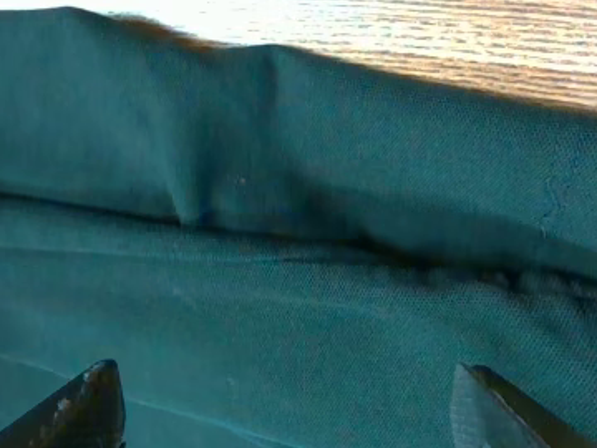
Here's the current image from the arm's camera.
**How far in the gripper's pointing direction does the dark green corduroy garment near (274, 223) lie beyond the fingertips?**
0.084 metres.

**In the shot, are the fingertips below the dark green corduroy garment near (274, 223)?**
Yes.

